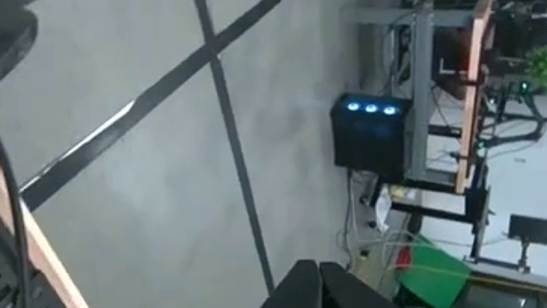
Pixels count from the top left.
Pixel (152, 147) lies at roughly 1.8 m from the camera.
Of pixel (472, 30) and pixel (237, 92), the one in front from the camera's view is pixel (237, 92).
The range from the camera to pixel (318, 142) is 3.2 m.
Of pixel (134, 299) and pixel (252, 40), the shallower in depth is pixel (134, 299).
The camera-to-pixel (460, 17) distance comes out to 2.8 m.
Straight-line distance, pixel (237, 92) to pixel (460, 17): 1.5 m.
